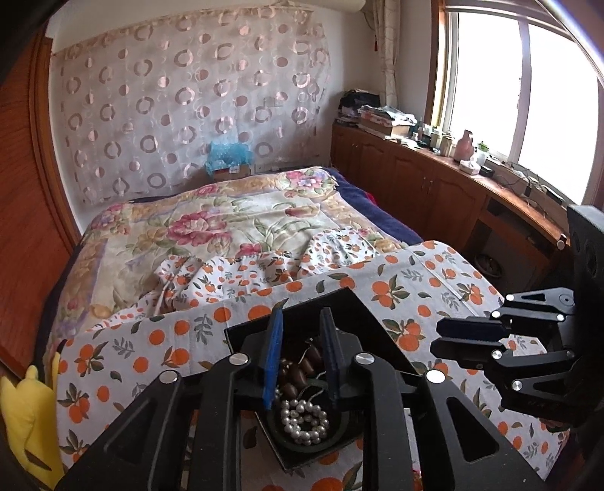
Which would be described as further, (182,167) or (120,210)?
(182,167)

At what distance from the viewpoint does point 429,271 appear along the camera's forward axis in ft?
1.105

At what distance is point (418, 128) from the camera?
146.2cm

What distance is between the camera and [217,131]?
1590 millimetres

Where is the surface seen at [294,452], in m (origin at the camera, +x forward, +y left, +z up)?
(0.144, 0.006, -0.165)

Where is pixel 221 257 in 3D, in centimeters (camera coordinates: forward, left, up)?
(72.8, 26.3, -0.3)

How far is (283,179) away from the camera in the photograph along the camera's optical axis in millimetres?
1265

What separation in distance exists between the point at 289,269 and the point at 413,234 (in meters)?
0.583

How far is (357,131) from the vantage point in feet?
5.538

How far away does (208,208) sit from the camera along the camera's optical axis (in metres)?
1.034

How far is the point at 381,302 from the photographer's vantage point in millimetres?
288

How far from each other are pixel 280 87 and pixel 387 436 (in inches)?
81.15

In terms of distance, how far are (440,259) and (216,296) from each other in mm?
532

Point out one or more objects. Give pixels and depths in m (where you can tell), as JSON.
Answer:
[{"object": "black open box", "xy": [364, 317], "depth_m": 0.212}, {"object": "yellow plush", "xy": [30, 416]}, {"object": "orange-print cloth", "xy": [422, 287], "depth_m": 0.310}, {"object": "white pearl bracelet", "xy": [304, 419]}, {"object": "floral quilt", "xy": [234, 227], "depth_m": 0.916}]

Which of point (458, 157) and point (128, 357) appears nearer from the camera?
point (128, 357)

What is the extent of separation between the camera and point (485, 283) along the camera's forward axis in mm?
319

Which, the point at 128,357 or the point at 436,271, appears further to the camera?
the point at 436,271
